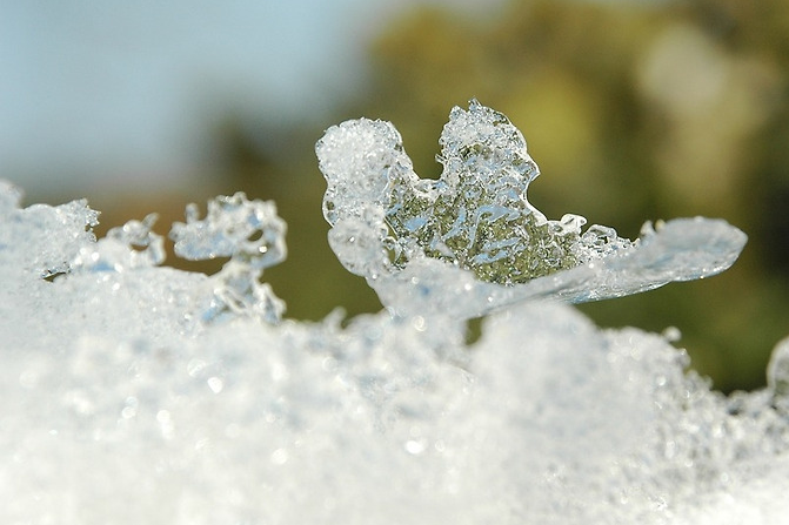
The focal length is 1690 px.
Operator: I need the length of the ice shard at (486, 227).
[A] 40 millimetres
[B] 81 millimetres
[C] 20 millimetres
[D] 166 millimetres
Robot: A
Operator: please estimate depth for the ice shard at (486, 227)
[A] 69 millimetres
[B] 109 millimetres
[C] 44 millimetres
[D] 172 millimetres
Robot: D
